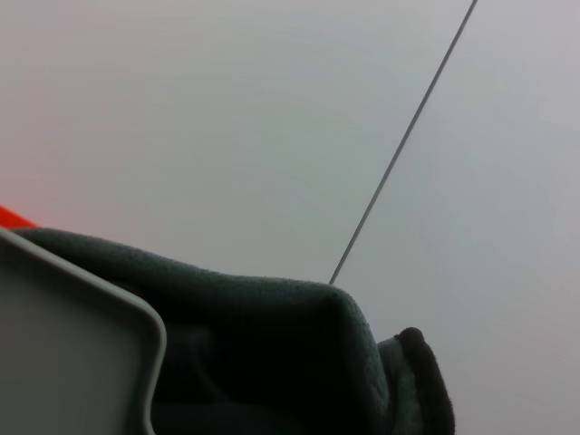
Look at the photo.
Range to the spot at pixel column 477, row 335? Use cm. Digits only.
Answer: 49
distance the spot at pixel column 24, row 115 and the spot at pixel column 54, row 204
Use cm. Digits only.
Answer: 6
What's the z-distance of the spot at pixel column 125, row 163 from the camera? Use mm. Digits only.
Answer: 372
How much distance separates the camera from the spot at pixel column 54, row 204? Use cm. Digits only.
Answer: 35
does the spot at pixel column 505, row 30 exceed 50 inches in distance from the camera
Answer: No
